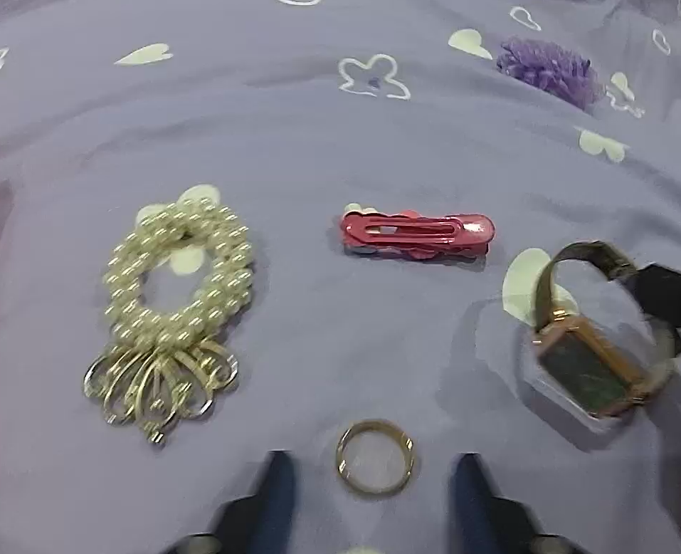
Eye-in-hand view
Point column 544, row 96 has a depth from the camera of 0.260 metres.
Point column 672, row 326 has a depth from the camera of 0.125 metres.
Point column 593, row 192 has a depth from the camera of 0.208 metres.
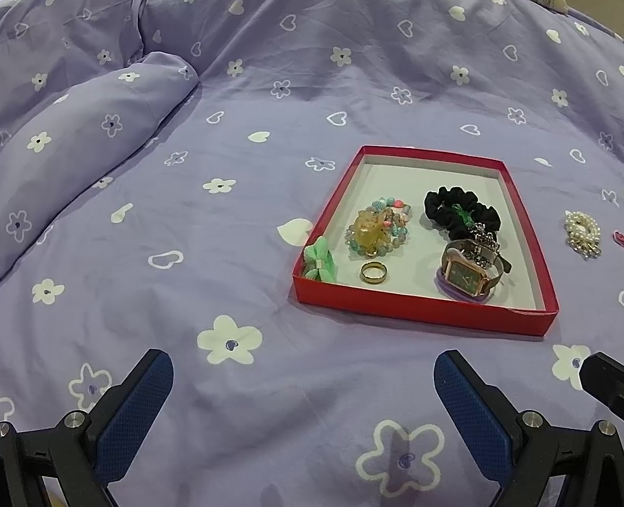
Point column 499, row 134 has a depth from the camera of 0.461 metres.
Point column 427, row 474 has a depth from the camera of 0.114 metres.
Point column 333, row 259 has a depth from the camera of 0.289 metres.
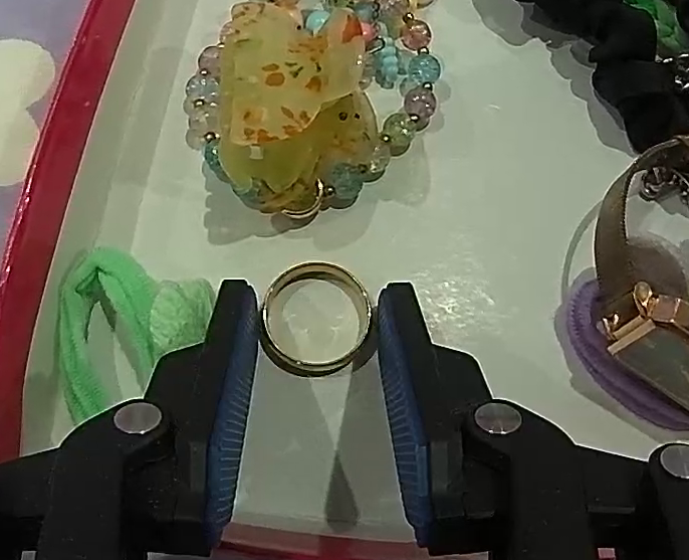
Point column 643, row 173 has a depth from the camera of 0.135 metres.
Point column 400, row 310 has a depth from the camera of 0.113 metres.
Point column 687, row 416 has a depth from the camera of 0.128 metres.
